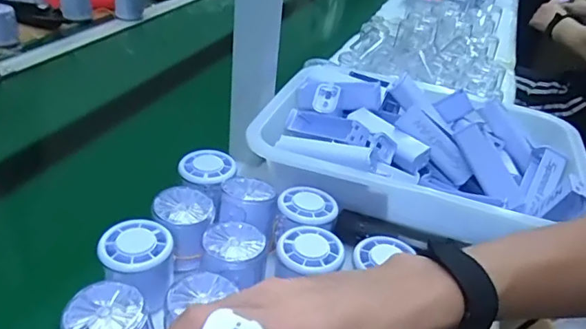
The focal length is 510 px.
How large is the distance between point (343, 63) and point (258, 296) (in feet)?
1.94

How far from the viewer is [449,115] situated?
0.65 m

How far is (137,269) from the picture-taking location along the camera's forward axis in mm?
403

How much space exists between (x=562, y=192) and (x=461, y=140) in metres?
0.12

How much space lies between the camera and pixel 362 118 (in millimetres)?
612

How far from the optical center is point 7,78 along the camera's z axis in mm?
800

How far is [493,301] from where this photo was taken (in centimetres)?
30.8

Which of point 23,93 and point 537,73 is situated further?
point 537,73

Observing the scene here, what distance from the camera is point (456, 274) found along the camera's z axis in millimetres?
312

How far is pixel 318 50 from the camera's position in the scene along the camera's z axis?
7.495 feet

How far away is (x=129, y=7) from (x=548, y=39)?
0.98 metres

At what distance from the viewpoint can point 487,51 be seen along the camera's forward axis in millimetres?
958

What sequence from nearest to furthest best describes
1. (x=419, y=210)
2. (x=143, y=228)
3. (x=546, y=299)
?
(x=546, y=299)
(x=143, y=228)
(x=419, y=210)

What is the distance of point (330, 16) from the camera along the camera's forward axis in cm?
214.4

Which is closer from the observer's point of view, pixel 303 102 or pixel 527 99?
pixel 303 102

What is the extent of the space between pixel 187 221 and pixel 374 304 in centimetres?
22.1

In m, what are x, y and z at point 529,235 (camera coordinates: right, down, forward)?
(0.165, 0.049, 0.355)

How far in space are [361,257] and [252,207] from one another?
0.11 m

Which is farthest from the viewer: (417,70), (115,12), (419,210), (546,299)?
(115,12)

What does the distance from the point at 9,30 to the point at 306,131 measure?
57.6 cm

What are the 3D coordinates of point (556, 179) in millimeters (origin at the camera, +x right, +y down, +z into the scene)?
(283, 16, 547)

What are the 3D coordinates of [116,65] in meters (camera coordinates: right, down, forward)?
(-0.375, -0.211, 1.096)

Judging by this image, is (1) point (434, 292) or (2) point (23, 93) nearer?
(1) point (434, 292)
